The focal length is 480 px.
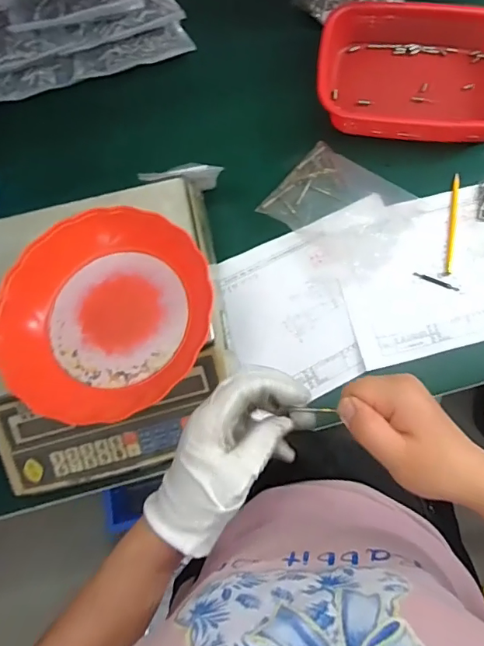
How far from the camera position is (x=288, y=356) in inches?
24.05

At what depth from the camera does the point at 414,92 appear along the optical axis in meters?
0.643

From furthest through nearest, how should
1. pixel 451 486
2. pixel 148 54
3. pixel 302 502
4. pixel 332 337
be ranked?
pixel 148 54, pixel 332 337, pixel 302 502, pixel 451 486

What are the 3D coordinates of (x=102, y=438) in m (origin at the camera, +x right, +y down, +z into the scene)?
(-0.145, 0.118, 0.566)

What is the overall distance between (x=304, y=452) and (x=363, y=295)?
210mm

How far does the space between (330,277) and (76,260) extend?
1.004 feet

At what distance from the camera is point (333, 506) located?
17.53 inches

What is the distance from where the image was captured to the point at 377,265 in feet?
2.024

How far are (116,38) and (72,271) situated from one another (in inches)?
15.81

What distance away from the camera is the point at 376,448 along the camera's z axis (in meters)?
0.316

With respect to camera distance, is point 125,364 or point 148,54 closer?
point 125,364

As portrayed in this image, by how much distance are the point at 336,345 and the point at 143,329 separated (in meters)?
0.236

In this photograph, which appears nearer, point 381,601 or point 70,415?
point 381,601

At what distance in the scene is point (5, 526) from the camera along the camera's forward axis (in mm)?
1307

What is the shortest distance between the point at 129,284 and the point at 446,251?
39.8 cm

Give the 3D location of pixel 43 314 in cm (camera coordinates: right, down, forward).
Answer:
(-20.0, -1.3, 52.6)

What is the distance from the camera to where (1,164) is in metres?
0.768

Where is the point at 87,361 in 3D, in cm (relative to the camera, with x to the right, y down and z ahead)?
(-15.3, 3.5, 52.4)

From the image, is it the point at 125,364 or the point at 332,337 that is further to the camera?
the point at 332,337

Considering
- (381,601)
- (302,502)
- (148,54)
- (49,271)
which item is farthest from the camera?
(148,54)

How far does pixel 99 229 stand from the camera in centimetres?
51.7

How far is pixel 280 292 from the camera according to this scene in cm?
62.9

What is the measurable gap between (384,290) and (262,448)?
341 millimetres
